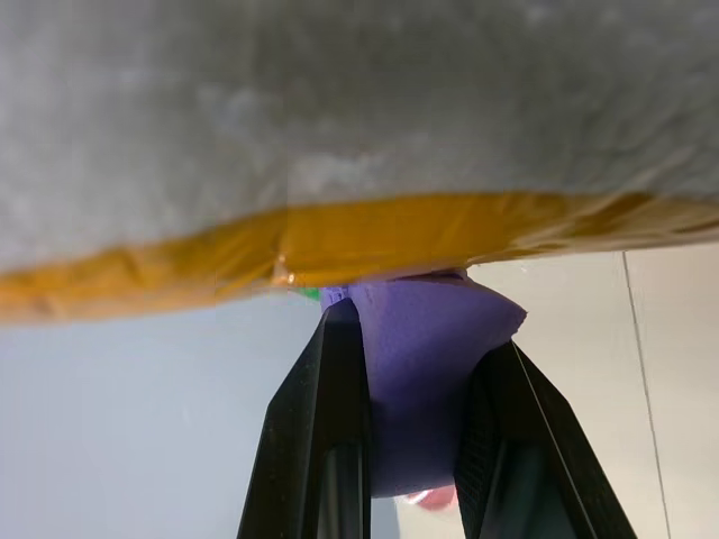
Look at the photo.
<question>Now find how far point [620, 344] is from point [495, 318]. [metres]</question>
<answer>0.279m</answer>
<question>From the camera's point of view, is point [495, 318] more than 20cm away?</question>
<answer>no</answer>
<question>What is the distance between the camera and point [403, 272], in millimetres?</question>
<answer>61mm</answer>
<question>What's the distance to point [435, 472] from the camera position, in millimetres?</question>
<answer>80mm</answer>
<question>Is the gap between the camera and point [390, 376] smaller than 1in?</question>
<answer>no</answer>
